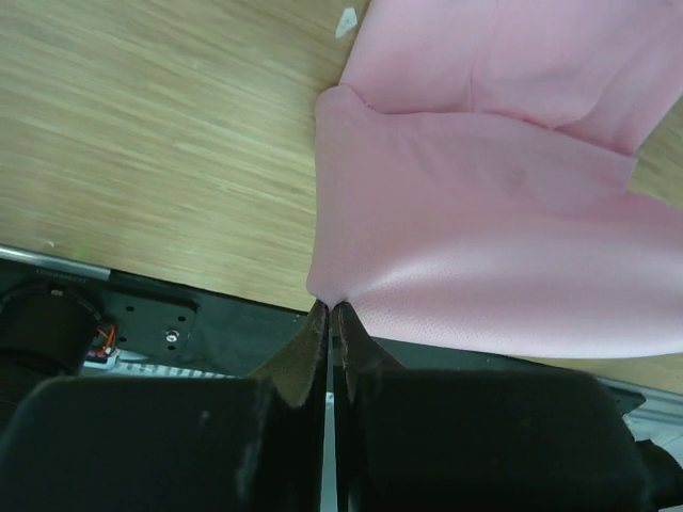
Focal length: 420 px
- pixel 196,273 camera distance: 33 centimeters
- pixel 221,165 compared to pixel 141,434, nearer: pixel 141,434
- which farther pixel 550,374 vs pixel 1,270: pixel 1,270
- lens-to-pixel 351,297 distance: 15 centimeters
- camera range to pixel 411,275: 16 centimeters
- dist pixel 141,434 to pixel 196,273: 31 centimeters
